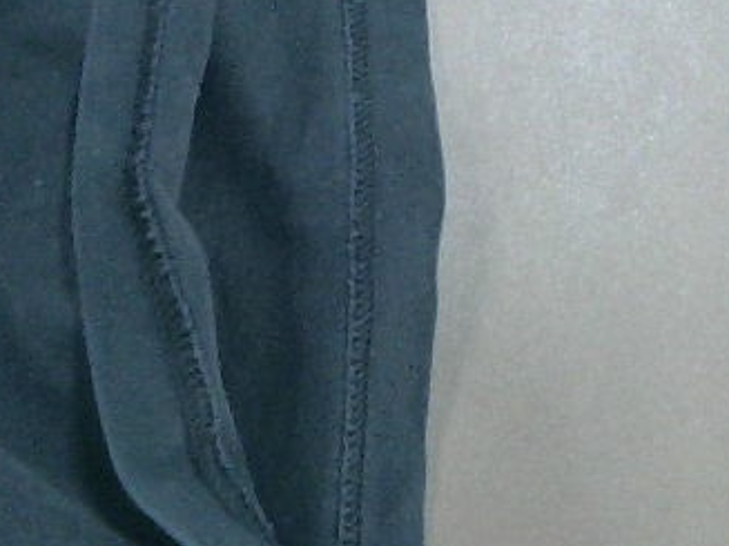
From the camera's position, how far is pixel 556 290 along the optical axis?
0.236 m

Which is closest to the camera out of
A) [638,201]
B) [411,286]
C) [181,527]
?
[181,527]

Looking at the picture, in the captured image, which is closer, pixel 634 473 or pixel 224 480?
pixel 224 480

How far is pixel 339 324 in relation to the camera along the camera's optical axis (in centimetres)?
21.6

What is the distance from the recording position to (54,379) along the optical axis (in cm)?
21.0

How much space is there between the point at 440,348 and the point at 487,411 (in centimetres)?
1.7

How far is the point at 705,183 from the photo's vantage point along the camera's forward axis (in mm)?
245

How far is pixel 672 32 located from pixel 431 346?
0.101 metres

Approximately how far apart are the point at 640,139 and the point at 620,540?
0.092 m

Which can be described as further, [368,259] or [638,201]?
[638,201]

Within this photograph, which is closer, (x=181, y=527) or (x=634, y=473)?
(x=181, y=527)

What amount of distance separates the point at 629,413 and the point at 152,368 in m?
0.105

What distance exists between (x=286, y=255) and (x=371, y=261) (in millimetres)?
18

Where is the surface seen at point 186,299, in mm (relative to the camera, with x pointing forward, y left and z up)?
(213, 37, -6)

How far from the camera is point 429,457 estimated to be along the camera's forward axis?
0.225 m

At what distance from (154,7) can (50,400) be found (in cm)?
8.7

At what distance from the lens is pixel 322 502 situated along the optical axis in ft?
0.683

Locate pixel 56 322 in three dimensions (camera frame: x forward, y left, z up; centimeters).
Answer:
(21.2, 6.4, -1.0)

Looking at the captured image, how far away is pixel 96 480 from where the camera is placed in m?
0.205

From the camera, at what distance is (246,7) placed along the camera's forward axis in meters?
0.230

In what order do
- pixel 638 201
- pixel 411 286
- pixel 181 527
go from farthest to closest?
1. pixel 638 201
2. pixel 411 286
3. pixel 181 527

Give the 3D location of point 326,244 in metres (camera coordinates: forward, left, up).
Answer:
(0.219, 0.008, 0.006)

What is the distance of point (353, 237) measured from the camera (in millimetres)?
220
